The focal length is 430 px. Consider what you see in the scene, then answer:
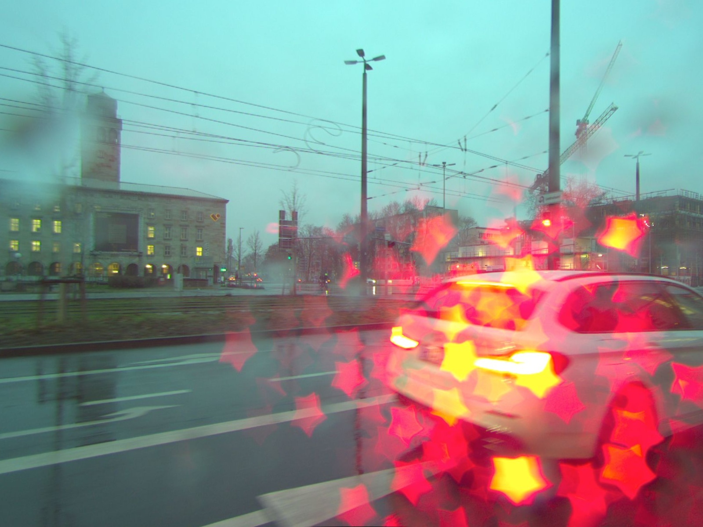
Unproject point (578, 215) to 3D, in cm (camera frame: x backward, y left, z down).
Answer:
(-1554, -827, -166)

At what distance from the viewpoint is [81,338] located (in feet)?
25.1

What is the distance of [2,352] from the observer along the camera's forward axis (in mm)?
6857

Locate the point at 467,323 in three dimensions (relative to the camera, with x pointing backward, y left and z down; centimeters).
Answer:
(-310, -84, 42)

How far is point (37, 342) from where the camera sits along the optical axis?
7149mm

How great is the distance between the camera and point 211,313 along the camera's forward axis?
11.3 meters

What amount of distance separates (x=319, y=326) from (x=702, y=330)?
709cm

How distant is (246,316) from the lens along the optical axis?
421 inches

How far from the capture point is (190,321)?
32.3 feet

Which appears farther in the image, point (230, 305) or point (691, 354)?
point (230, 305)

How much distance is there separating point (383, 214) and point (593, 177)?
11709 millimetres

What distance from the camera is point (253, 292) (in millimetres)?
22748

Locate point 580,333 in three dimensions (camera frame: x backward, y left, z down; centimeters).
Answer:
(-303, -162, 47)

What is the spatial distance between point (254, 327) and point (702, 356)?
7.36 m

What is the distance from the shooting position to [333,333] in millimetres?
9707

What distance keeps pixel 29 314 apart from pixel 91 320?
87.8 inches

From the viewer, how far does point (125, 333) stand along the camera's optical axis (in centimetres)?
811

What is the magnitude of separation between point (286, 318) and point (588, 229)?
462 inches

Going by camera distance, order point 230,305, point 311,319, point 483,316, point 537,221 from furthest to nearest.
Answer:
point 537,221, point 230,305, point 311,319, point 483,316

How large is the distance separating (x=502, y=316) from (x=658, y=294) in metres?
1.60

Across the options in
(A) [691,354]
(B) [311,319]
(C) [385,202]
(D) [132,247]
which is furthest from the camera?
(D) [132,247]

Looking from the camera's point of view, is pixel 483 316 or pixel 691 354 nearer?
pixel 483 316

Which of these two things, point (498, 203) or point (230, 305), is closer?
point (230, 305)
